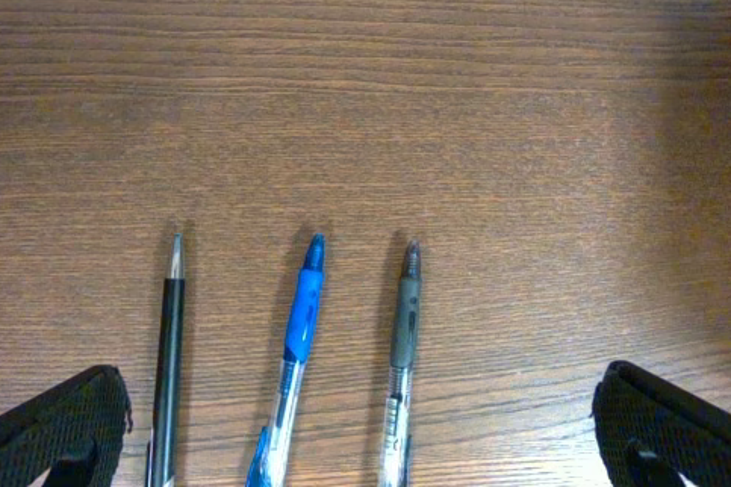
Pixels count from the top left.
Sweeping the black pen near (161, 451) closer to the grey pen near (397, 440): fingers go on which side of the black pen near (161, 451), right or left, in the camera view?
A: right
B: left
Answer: B
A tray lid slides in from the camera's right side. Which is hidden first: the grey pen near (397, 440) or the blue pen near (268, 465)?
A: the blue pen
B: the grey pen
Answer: B
